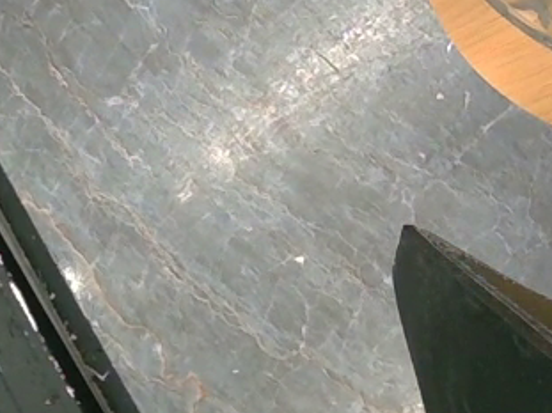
[request] which one closer to camera, the surface at (300, 103) or the surface at (453, 282)?
[reply] the surface at (453, 282)
[request] Say the depth of the surface at (471, 390).
[reply] roughly 11.4 cm
[request] The surface at (50, 270) — depth?
[reply] roughly 42.5 cm
[request] Estimate the real-world distance between the surface at (267, 202) and the surface at (471, 390).
[reply] roughly 25.5 cm
[request] What's the depth of the surface at (455, 29) in this frame?
[reply] roughly 18.3 cm
[request] Distance of the surface at (306, 234) from the lens?
[reply] roughly 35.9 cm
[request] i need the depth for the surface at (267, 202)
[reply] roughly 36.5 cm
[request] I need the actual distance from the surface at (453, 282) to the surface at (455, 29), not the on-screen one.
[reply] roughly 8.4 cm
